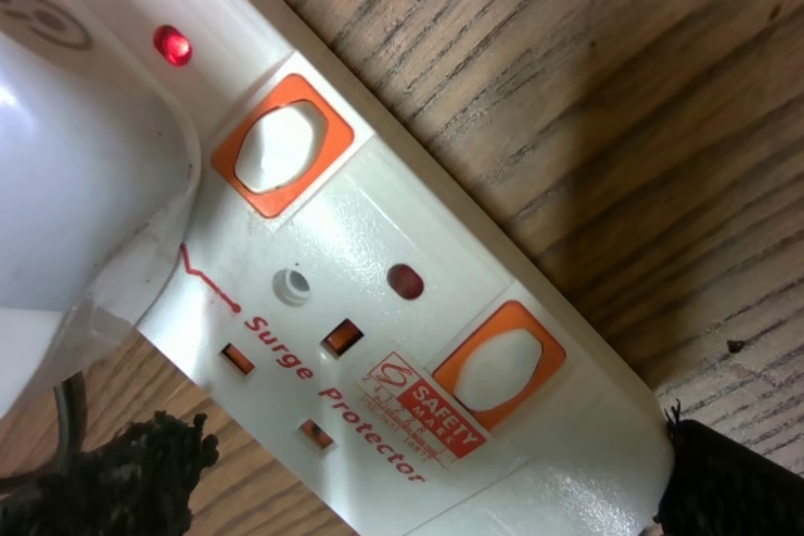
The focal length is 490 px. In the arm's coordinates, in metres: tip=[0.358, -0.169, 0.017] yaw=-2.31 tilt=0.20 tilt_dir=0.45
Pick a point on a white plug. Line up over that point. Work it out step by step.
White plug: pixel (51, 224)
Where the gripper would land: (432, 443)
Offset right in the picture ≈ -0.042 m
Offset up in the picture ≈ 0.049 m
Picture right, in the arm's axes = (cos(yaw), sin(yaw)) = (cos(-2.31), sin(-2.31)) = (-0.674, -0.739)
Picture up, in the arm's axes = (-sin(yaw), cos(yaw)) = (0.739, -0.674)
Move = offset right * picture right + offset up * picture up = -0.042 * (-0.674, -0.739) + 0.049 * (0.739, -0.674) = (0.065, -0.002) m
Goal = tip + move = (0.358, -0.169) + (0.065, -0.002) = (0.423, -0.171) m
Length of the move = sqrt(0.065^2 + (-0.002)^2) = 0.065 m
Lined up before moving (within 0.02 m)? 0.065 >= 0.02, so no
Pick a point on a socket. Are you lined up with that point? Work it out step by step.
Socket: pixel (410, 343)
Where the gripper would land: (432, 443)
Offset right in the picture ≈ -0.005 m
Offset up in the picture ≈ 0.021 m
Picture right, in the arm's axes = (cos(yaw), sin(yaw)) = (cos(-2.31), sin(-2.31)) = (-0.674, -0.739)
Picture up, in the arm's axes = (-sin(yaw), cos(yaw)) = (0.739, -0.674)
Move = offset right * picture right + offset up * picture up = -0.005 * (-0.674, -0.739) + 0.021 * (0.739, -0.674) = (0.019, -0.010) m
Goal = tip + move = (0.358, -0.169) + (0.019, -0.010) = (0.377, -0.179) m
Length of the move = sqrt(0.019^2 + (-0.010)^2) = 0.021 m
Lined up (within 0.02 m)? 0.021 >= 0.02, so no
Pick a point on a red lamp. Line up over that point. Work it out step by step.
Red lamp: pixel (174, 46)
Where the gripper would land: (432, 443)
Offset right in the picture ≈ -0.045 m
Offset up in the picture ≈ 0.071 m
Picture right, in the arm's axes = (cos(yaw), sin(yaw)) = (cos(-2.31), sin(-2.31)) = (-0.674, -0.739)
Picture up, in the arm's axes = (-sin(yaw), cos(yaw)) = (0.739, -0.674)
Move = offset right * picture right + offset up * picture up = -0.045 * (-0.674, -0.739) + 0.071 * (0.739, -0.674) = (0.083, -0.015) m
Goal = tip + move = (0.358, -0.169) + (0.083, -0.015) = (0.441, -0.184) m
Length of the move = sqrt(0.083^2 + (-0.015)^2) = 0.084 m
Lined up before moving (within 0.02 m)? 0.084 >= 0.02, so no
